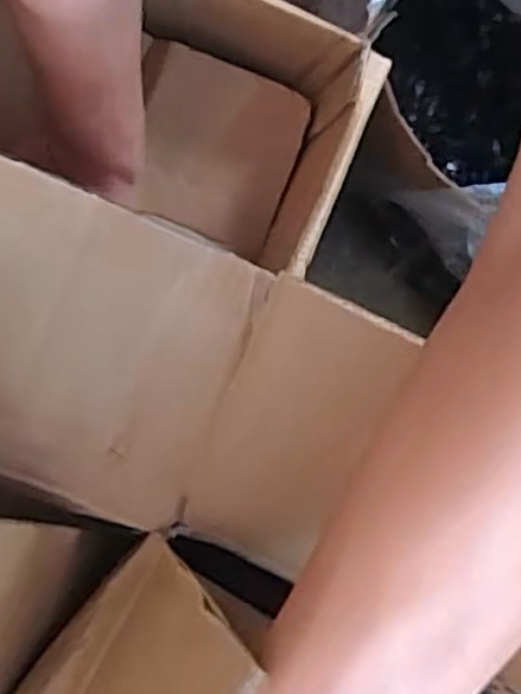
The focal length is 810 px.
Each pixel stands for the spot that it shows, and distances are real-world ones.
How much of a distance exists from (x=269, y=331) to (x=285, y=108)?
21.4 centimetres

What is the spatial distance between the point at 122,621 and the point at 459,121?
38.1cm

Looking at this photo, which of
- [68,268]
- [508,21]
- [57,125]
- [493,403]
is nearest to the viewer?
[493,403]

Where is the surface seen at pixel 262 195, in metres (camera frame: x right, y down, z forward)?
(0.002, -0.094, 0.496)

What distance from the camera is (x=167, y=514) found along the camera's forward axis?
0.385m

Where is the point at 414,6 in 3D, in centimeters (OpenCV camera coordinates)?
(10.8, -23.7, 54.0)

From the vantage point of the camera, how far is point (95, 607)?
38.8cm

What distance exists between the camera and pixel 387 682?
25.2cm

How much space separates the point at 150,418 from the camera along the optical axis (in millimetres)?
367

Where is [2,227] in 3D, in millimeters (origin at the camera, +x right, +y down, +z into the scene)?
(-108, -50, 334)

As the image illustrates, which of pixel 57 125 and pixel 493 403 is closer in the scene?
pixel 493 403

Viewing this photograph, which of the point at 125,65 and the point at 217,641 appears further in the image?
the point at 125,65

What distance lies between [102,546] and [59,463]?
0.065 meters

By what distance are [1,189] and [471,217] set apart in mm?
261

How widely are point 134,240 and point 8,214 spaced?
53 mm

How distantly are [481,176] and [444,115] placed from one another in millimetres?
53

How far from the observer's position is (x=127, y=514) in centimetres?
38.6

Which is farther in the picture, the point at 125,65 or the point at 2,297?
the point at 125,65

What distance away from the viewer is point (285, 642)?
0.888ft

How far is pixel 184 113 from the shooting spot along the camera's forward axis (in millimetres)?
481

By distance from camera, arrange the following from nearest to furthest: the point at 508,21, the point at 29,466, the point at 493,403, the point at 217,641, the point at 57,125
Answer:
the point at 493,403, the point at 217,641, the point at 29,466, the point at 57,125, the point at 508,21

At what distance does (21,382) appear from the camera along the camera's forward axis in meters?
0.363

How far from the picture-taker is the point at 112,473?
37.9cm
